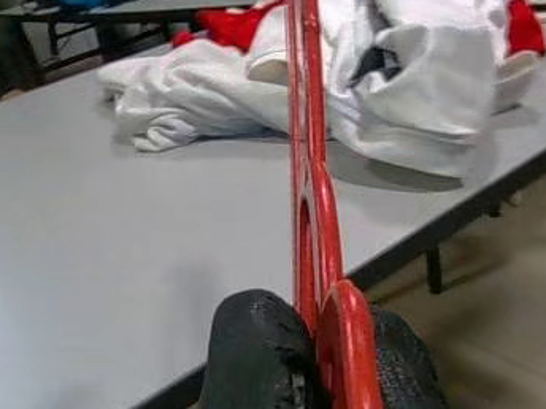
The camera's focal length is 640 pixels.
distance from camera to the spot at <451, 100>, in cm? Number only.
34.2

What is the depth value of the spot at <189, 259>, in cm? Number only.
32.7

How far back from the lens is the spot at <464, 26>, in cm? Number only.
35.8

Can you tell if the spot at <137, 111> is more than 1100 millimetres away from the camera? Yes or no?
no

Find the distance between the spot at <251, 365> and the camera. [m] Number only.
0.071

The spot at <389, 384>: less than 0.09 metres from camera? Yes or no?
yes

